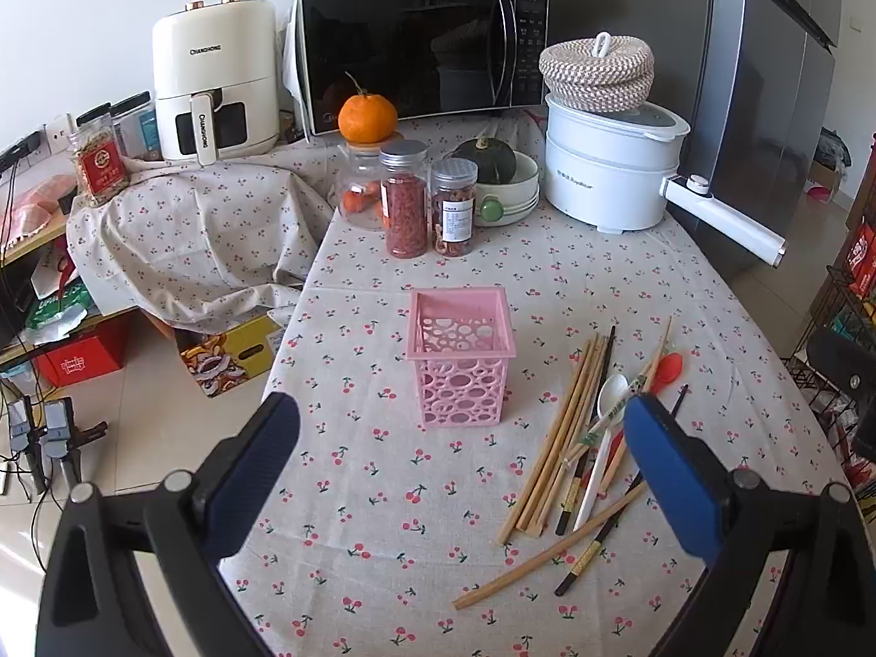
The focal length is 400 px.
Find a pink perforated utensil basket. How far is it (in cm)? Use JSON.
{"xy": [450, 381], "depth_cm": 28.9}
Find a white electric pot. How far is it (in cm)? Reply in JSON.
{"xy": [610, 168], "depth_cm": 50.5}
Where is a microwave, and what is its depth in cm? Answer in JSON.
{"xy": [432, 43], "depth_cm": 56.9}
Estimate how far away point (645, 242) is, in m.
0.57
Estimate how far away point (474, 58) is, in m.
0.61
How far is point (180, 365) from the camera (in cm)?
73.4
